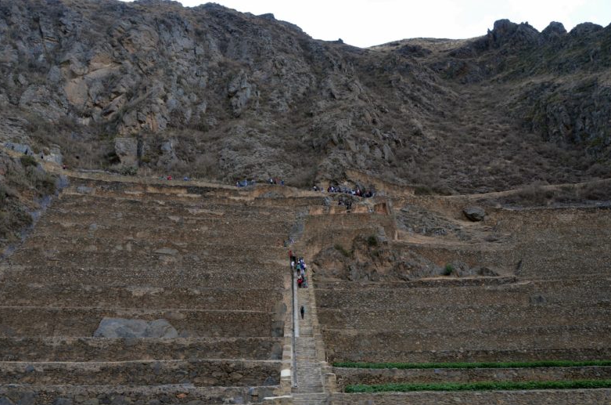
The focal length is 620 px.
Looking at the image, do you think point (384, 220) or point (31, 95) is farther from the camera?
point (31, 95)

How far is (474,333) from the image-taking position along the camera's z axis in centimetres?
2963

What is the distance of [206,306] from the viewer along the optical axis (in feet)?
101

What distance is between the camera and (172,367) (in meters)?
24.0

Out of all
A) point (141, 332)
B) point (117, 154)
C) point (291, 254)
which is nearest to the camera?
point (141, 332)

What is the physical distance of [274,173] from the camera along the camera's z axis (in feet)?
198

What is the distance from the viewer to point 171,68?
77608mm

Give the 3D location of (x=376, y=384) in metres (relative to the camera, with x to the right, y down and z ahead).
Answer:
(2.79, 7.13, 24.24)

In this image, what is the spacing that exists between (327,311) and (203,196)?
68.6 feet

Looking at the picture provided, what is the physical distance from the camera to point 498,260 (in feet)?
133

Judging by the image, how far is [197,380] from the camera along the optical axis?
78.0 ft

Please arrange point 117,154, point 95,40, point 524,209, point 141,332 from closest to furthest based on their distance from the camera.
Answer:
point 141,332
point 524,209
point 117,154
point 95,40

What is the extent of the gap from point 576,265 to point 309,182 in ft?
86.9

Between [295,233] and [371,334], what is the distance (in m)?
12.9

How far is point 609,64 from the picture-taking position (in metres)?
80.0

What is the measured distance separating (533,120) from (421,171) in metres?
21.0

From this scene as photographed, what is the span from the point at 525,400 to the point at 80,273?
2225 cm

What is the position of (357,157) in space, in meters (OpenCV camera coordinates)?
(5.39, -4.58, 64.06)

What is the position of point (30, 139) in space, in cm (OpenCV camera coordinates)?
(-2523, -582, 5670)

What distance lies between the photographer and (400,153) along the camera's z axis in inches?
2797

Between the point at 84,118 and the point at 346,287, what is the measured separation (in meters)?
44.3
